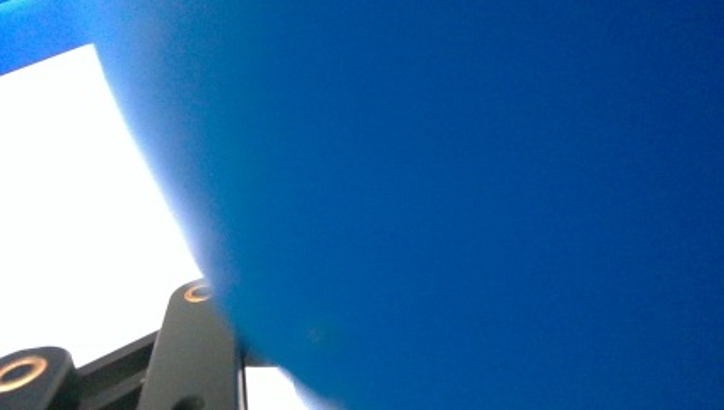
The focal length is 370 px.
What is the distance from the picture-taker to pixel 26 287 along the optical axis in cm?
16.8

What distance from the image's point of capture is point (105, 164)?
0.726ft

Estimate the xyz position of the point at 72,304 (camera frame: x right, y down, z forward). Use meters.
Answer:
(-0.127, 0.044, 0.162)

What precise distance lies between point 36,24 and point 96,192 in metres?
0.198

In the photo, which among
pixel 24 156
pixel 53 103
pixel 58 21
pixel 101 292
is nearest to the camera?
pixel 101 292

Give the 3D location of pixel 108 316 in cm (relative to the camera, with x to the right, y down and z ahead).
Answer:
(-10.9, 4.9, 15.9)

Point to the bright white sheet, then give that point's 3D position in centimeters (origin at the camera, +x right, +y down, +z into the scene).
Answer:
(84, 197), at (-15.3, -0.4, 20.4)

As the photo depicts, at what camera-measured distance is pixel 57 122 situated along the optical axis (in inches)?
9.76

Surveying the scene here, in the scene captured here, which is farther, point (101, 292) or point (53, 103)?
point (53, 103)

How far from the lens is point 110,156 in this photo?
22.7 centimetres

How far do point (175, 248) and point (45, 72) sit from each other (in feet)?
0.747

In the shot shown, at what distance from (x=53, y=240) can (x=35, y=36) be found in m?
0.217

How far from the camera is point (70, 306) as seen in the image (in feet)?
0.531

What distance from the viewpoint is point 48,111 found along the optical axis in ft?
0.838

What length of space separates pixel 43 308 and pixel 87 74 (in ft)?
0.689

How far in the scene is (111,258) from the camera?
17.8 cm

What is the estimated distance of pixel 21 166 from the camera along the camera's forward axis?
220 mm

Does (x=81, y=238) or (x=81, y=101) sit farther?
(x=81, y=101)
